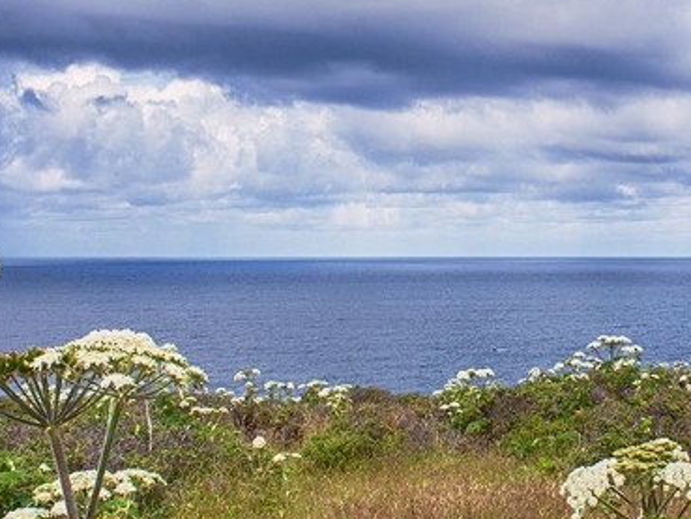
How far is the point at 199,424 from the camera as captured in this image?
13.8 metres

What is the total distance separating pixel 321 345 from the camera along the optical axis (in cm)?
7265

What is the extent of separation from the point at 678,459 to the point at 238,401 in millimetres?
12516

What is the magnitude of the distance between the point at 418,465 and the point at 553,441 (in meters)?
2.00

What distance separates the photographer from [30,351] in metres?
2.94

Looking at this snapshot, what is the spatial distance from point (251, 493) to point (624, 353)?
932cm

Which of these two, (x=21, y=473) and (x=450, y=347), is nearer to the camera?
(x=21, y=473)

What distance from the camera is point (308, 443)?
14057 mm

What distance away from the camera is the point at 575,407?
1553 cm

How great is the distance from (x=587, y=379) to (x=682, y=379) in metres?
3.03

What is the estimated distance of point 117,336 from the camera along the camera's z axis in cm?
366

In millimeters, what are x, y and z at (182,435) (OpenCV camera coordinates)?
(-2212, 2438, 13329)

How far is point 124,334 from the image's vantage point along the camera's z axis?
147 inches

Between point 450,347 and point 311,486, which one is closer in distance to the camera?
point 311,486

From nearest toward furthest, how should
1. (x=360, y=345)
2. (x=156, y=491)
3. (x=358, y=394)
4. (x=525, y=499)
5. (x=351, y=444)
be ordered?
(x=525, y=499), (x=156, y=491), (x=351, y=444), (x=358, y=394), (x=360, y=345)

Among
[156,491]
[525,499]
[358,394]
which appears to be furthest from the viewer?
[358,394]

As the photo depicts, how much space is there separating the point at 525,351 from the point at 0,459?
5517cm

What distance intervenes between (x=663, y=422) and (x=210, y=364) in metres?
47.5

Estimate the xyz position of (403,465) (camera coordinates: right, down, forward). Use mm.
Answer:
(858, 3029, 13704)

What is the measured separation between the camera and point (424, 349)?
67392 mm

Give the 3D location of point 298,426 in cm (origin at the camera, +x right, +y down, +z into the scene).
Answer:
(-82, 303, 1721)

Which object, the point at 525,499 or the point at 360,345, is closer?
the point at 525,499

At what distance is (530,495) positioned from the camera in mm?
9425
